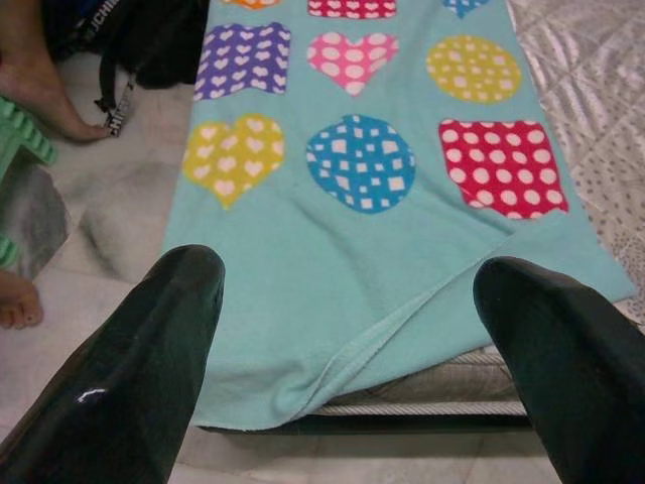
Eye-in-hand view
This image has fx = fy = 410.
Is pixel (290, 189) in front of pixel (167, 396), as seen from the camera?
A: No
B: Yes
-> A
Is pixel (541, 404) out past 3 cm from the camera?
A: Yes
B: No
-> A
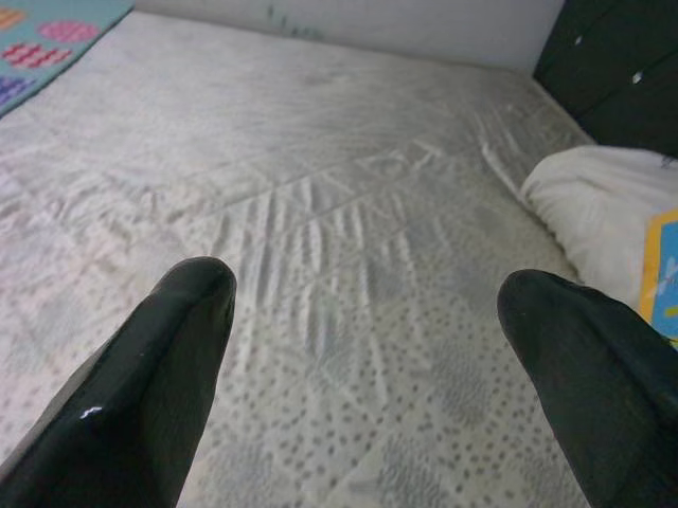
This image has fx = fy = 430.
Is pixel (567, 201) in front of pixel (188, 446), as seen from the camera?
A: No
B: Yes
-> A
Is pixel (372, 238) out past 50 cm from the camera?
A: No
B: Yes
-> B
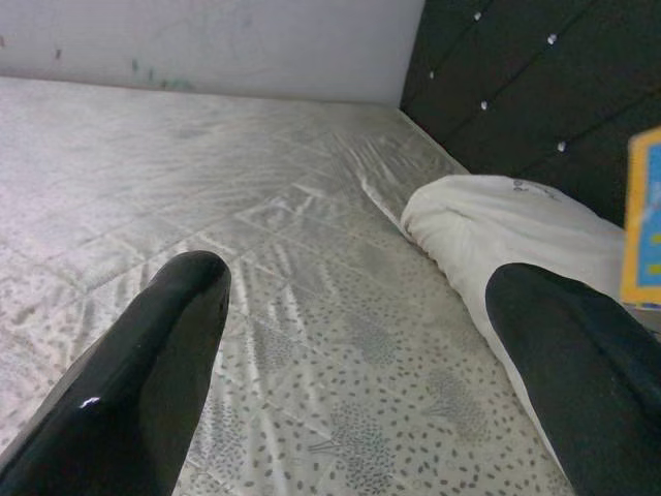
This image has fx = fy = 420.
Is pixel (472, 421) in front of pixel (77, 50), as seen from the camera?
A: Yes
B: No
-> A
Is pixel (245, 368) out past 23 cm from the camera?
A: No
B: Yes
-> B
